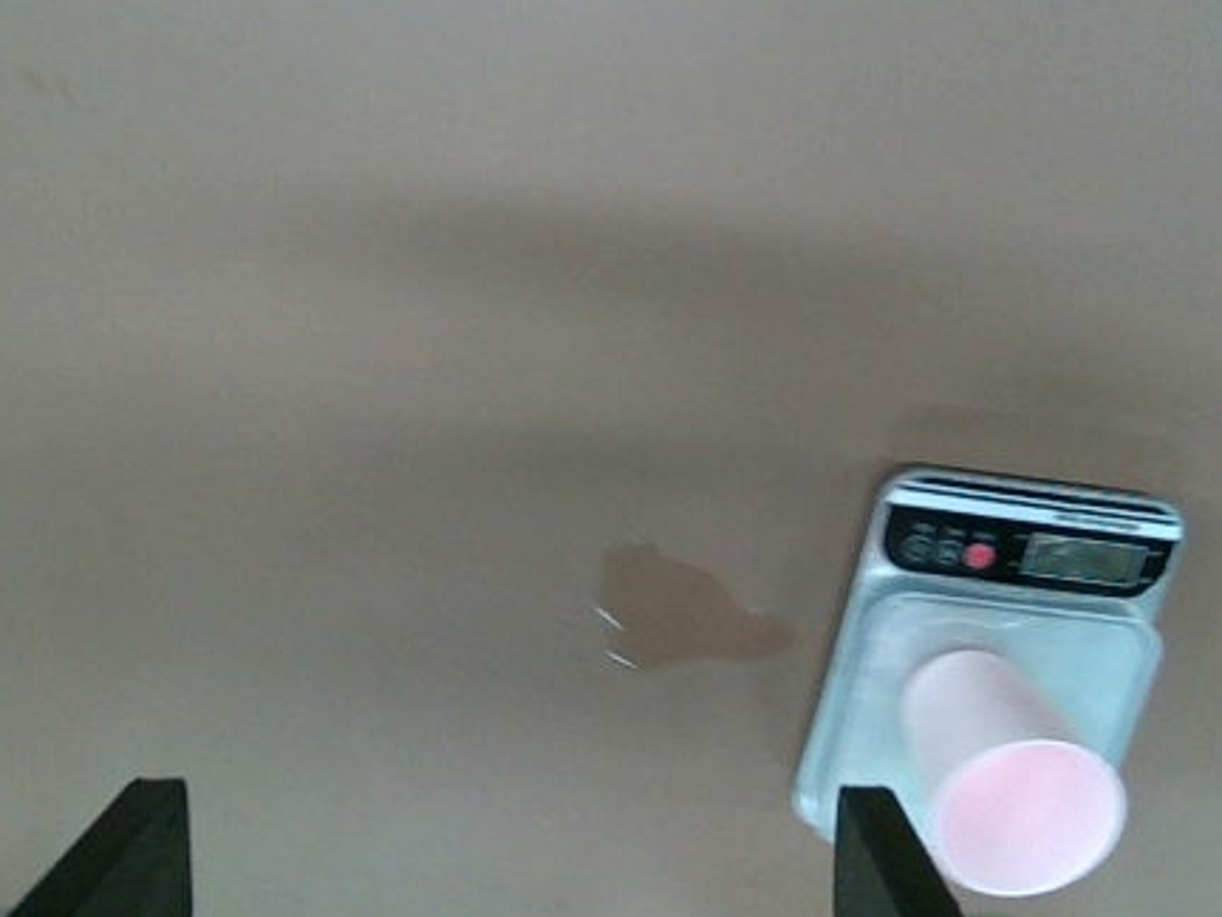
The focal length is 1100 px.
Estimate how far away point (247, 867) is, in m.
0.586
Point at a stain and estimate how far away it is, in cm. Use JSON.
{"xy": [668, 609], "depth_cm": 53.7}
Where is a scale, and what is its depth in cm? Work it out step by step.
Location: (1039, 578)
Edge pixels: (839, 634), (1142, 706)
Apparent span = √((1142 − 839)² + (706 − 634)²) = 311 px
Physical span ≈ 15.2 cm
Distance from the camera = focal length × physical span ÷ apparent span = 1100 × 15.2 ÷ 311 = 53.8 cm
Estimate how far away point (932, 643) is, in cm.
51.0
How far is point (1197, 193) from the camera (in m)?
0.468
